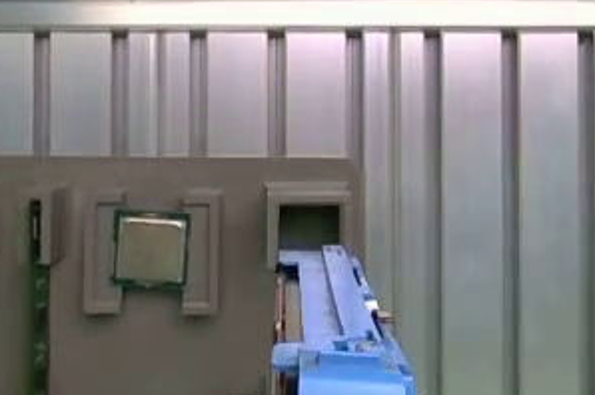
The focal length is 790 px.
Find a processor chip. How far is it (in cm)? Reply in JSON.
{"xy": [150, 240], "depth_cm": 37.8}
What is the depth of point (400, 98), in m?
0.402
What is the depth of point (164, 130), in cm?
39.8
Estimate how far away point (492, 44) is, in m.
0.404
